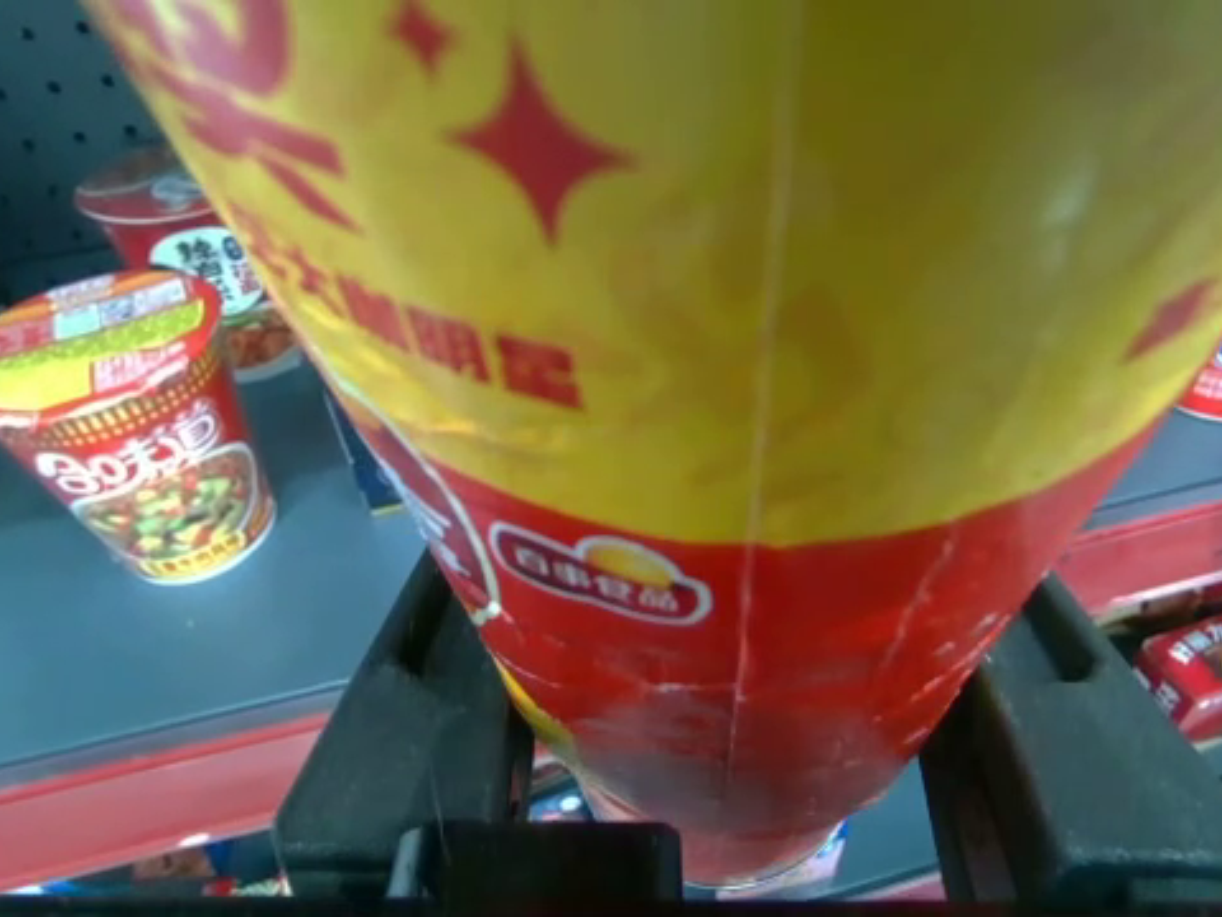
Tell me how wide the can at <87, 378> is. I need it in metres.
0.086 metres
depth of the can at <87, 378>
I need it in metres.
0.282 metres
